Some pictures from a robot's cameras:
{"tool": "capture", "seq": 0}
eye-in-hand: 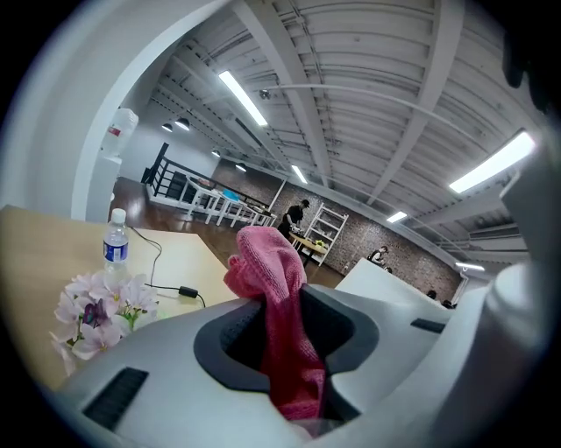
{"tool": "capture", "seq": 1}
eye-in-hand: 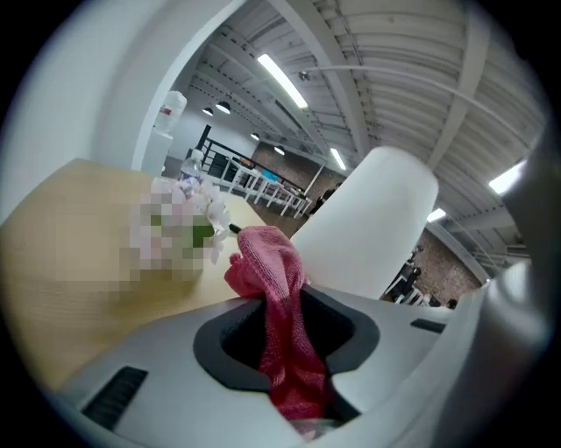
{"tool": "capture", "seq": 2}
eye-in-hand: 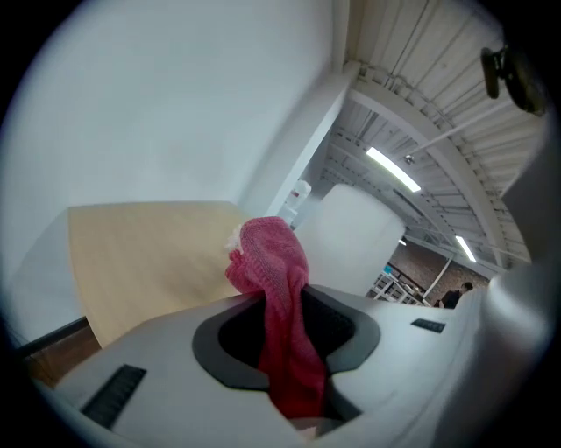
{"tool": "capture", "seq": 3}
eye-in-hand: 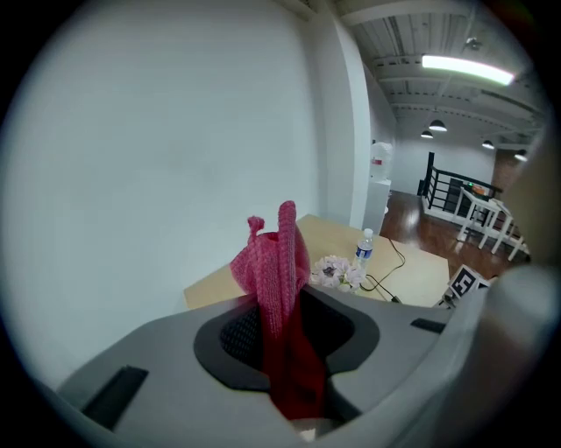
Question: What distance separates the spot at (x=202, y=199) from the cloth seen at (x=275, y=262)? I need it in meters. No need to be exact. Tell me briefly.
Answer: That's roughly 0.6 metres.

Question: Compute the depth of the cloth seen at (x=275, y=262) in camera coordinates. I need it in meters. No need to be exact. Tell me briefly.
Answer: It's about 0.1 metres away.

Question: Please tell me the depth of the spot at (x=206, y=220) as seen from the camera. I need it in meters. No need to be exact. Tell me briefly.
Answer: Looks like 0.6 metres.

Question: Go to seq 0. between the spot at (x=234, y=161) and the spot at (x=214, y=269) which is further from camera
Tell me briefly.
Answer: The spot at (x=234, y=161) is the farther one.

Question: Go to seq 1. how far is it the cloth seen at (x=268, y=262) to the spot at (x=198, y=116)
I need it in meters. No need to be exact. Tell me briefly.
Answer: Somewhere around 6.2 metres.

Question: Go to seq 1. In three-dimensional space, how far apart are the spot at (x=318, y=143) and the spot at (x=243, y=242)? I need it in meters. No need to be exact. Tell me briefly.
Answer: The distance is about 5.3 metres.

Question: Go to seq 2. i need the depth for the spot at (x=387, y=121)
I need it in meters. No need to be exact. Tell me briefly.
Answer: Depth: 1.7 metres.

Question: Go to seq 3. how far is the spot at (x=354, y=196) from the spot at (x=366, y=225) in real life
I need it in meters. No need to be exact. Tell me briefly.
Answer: It comes to 1.0 metres.

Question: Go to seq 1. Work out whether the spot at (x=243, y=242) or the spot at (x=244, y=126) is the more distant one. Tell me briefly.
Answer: The spot at (x=244, y=126) is further.

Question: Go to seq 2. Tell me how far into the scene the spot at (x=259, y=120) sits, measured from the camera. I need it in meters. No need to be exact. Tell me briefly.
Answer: Approximately 0.8 metres.

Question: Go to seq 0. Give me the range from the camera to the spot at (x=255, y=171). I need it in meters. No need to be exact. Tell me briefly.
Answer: That's 5.6 metres.

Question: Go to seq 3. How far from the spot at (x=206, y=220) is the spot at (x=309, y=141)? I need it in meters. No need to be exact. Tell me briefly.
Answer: approx 0.9 metres

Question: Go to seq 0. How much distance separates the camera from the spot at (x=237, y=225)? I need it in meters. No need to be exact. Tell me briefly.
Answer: Roughly 4.1 metres from the viewpoint.

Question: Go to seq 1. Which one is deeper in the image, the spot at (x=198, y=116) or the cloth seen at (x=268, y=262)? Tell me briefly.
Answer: My answer is the spot at (x=198, y=116).

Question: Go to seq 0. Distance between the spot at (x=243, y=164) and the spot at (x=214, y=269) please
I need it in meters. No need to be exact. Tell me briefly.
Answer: It's about 5.7 metres.

